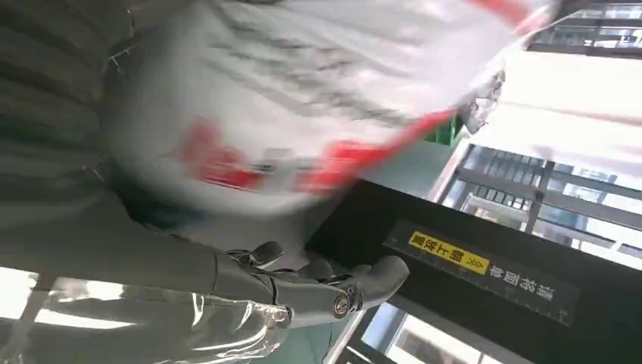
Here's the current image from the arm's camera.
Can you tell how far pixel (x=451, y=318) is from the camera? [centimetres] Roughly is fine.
31

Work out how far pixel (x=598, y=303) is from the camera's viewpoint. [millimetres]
289

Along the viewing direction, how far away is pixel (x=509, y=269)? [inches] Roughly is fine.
13

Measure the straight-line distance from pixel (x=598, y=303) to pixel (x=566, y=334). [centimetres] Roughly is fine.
4

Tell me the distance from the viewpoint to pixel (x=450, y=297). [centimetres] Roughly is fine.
32

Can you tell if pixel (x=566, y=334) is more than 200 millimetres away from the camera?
yes

